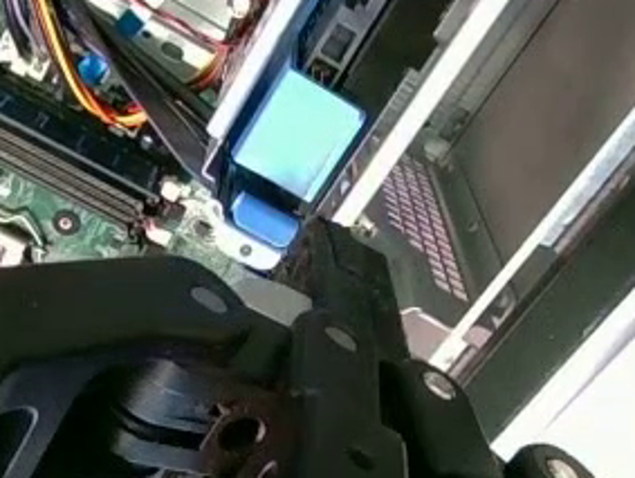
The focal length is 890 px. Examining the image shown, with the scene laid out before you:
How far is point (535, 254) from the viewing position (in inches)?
8.60

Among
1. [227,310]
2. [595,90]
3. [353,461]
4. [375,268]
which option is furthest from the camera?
[595,90]

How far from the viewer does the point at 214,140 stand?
0.761 feet

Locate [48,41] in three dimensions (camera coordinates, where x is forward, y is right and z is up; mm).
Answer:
(293, -88, 64)

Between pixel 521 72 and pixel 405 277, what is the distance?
0.426ft

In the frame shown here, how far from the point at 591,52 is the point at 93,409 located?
0.235 metres

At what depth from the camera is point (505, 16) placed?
35.8 centimetres

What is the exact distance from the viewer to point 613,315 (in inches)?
8.67

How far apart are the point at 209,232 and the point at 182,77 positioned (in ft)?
0.289

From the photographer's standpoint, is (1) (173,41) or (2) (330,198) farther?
(1) (173,41)

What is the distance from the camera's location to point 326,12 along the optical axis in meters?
0.212

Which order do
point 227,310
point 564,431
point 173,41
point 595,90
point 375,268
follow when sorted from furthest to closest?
point 564,431
point 173,41
point 595,90
point 375,268
point 227,310

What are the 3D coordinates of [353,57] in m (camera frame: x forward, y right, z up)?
(0.213, 0.008, 0.042)

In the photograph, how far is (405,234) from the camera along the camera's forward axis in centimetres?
28.2

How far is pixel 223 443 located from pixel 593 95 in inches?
8.11

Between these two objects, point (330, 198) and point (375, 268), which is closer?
point (375, 268)

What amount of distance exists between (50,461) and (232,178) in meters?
0.130

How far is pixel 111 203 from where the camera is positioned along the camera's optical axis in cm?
36.5

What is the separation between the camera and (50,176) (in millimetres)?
359

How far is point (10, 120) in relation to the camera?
32.4 cm

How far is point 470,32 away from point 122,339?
135mm

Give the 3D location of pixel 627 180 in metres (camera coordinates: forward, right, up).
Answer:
(0.206, 0.070, 0.013)

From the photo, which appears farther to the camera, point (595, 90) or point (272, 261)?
point (595, 90)
